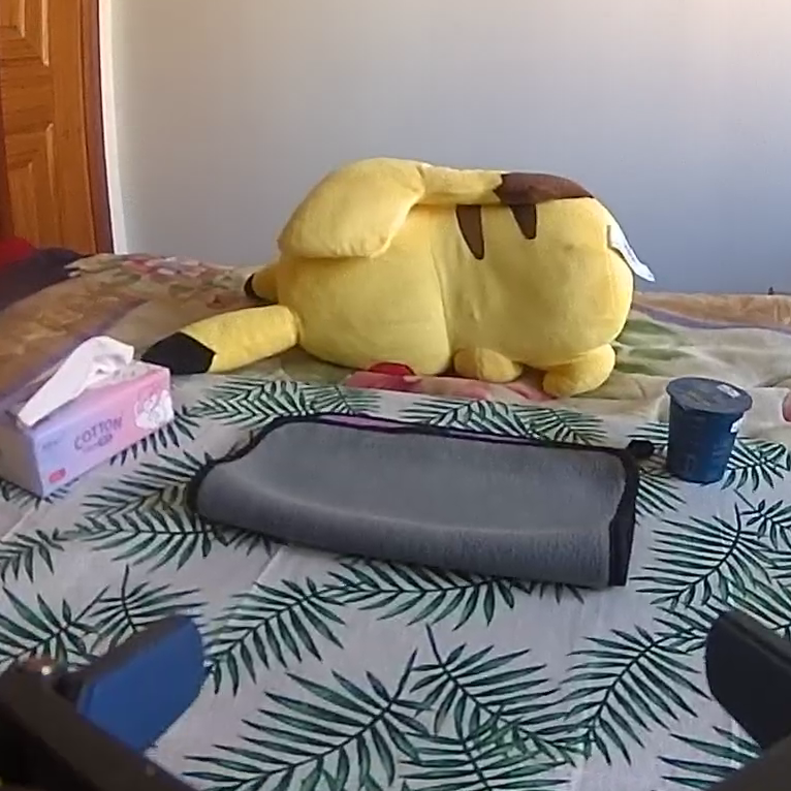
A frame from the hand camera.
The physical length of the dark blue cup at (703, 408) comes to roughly 0.081 m.
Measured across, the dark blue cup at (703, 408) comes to 0.053 m.
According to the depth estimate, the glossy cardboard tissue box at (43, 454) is 0.512 m from the camera.
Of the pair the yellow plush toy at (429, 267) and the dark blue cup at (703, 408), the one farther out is the yellow plush toy.
